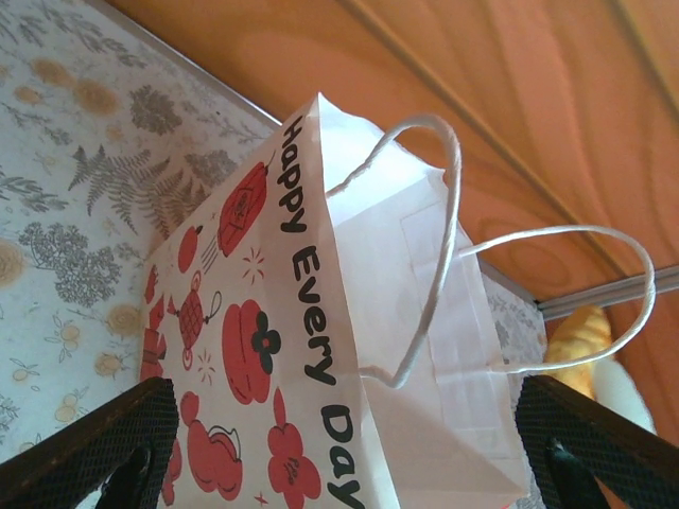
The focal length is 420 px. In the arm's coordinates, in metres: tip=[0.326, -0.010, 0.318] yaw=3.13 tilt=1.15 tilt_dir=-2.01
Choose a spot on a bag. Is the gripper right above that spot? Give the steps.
Bag: pixel (318, 350)
Going straight down, the gripper lands at: (54, 459)
Error right in the picture ≈ 0.046 m
Error up in the picture ≈ 0.036 m
Picture right, in the arm's axes = (cos(yaw), sin(yaw)) = (cos(3.13), sin(3.13)) = (-1.000, 0.012)
Picture up, in the arm's axes = (-sin(yaw), cos(yaw)) = (-0.012, -1.000)
Move = error right × picture right + error up × picture up = 0.046 × (-1.000, 0.012) + 0.036 × (-0.012, -1.000) = (-0.046, -0.035) m
Target = tip + move = (0.326, -0.010) + (-0.046, -0.035) = (0.280, -0.045) m
Distance to move = √((-0.046)² + (-0.035)²) = 0.058 m
Lined up (within 0.02 m)? 0.058 ≥ 0.02, so no
